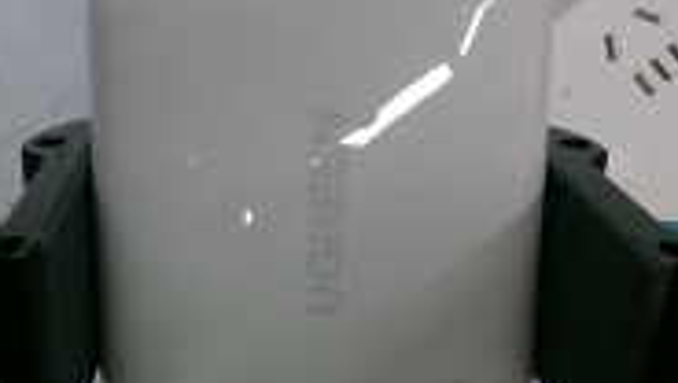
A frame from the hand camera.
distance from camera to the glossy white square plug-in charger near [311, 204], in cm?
8.8 cm.
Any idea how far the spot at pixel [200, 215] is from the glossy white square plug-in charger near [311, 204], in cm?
1.2 cm.
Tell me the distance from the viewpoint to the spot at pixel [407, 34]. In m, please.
0.086 m.
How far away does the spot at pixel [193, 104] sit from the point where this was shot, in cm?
8.5 cm.
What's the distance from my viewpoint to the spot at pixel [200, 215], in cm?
8.8 cm.
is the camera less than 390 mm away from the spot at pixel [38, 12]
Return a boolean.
True
